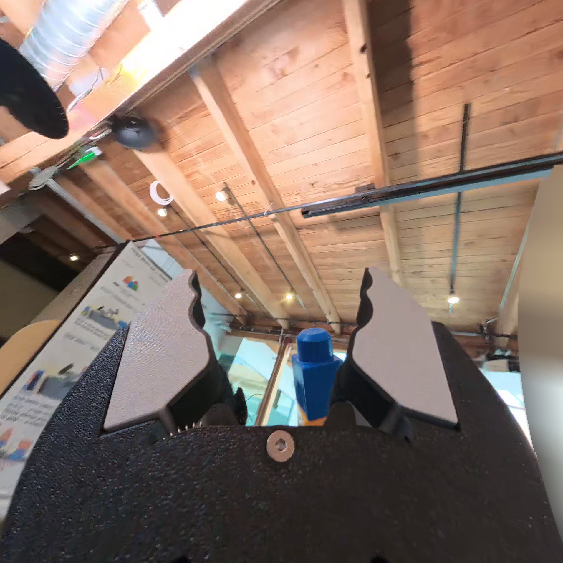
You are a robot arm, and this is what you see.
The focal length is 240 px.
From the camera, how far is the surface at (469, 13) in m?
1.43
ok so the surface at (134, 201) and the surface at (233, 172), which one is further away from the camera in this shot
surface at (134, 201)
Who is nearer to the camera, the surface at (18, 469) or the surface at (334, 221)?
surface at (18, 469)
What's the distance between the surface at (5, 32) and the surface at (134, 201) in m?
1.95
Based on this photo, what's the distance between the surface at (469, 13) and the surface at (18, 469) in m?
2.64
What distance separates the surface at (82, 89) from the surface at (233, 172) in m?
1.54
